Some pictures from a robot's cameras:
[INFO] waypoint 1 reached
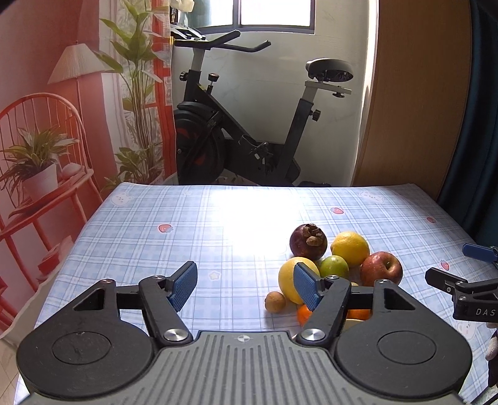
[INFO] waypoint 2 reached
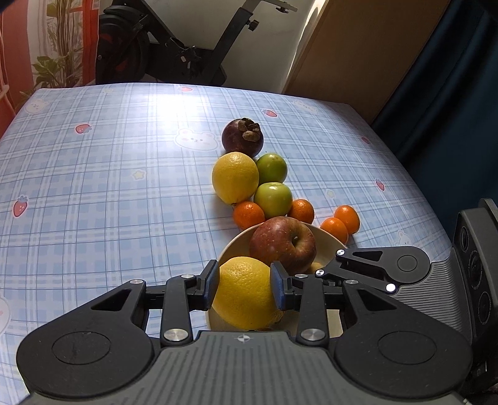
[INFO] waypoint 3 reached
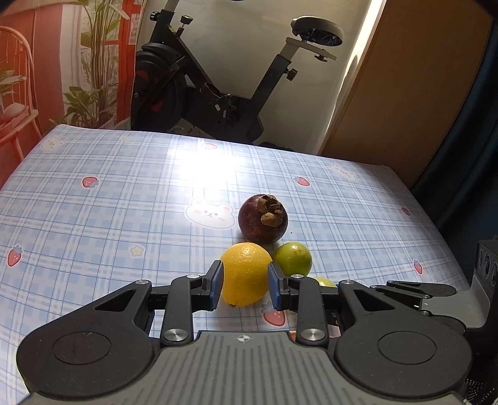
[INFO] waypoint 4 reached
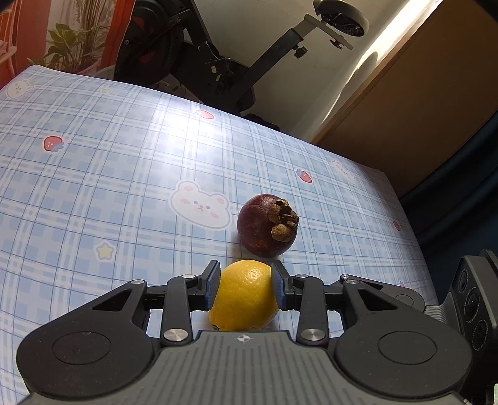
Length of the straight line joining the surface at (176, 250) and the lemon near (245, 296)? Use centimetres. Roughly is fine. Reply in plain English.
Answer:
Close to 9cm.
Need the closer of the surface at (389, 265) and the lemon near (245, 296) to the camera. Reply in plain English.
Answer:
The lemon near (245, 296) is closest.
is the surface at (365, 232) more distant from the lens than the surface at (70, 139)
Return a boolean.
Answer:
true
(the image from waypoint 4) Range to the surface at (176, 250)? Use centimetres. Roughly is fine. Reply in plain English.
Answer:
20cm, roughly.
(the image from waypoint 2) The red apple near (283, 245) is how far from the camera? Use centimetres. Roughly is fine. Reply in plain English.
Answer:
I'd say 21cm.
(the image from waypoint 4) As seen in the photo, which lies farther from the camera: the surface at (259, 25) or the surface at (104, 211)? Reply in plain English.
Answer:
The surface at (259, 25) is further away.
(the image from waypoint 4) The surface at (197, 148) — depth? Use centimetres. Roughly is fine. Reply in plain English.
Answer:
Around 28cm.
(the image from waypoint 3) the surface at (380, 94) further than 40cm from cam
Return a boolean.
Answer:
true
